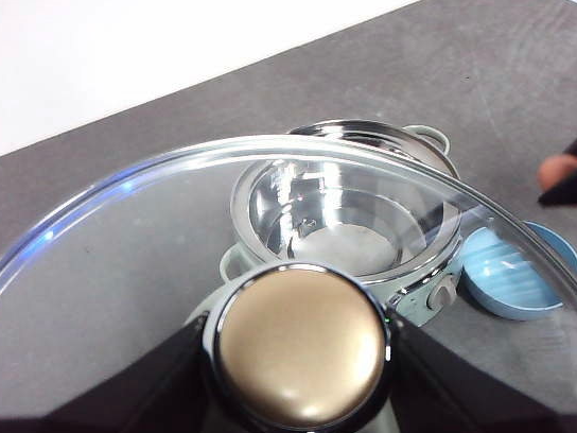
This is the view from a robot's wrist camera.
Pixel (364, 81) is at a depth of eighty-six centimetres.
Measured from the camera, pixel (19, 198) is seventy-three centimetres away.
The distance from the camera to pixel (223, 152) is twenty-one centimetres.
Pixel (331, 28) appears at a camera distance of ninety-eight centimetres.
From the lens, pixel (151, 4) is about seventy-seven centimetres away.
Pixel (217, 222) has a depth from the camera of fifty-six centimetres.
